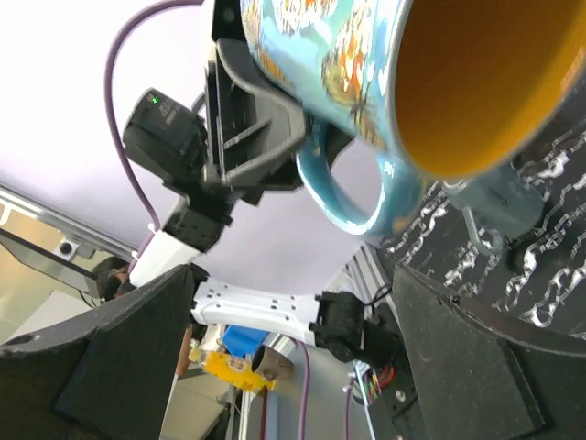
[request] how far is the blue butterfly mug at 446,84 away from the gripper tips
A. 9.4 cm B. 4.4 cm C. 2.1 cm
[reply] A. 9.4 cm
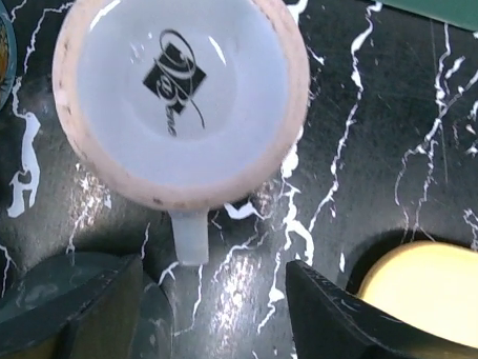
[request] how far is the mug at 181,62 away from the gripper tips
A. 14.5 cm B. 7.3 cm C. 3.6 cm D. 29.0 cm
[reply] B. 7.3 cm
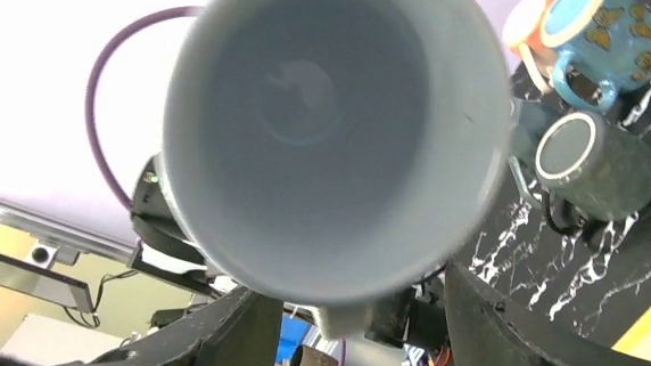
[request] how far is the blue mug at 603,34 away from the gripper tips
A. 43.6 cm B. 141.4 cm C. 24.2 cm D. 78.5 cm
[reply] A. 43.6 cm
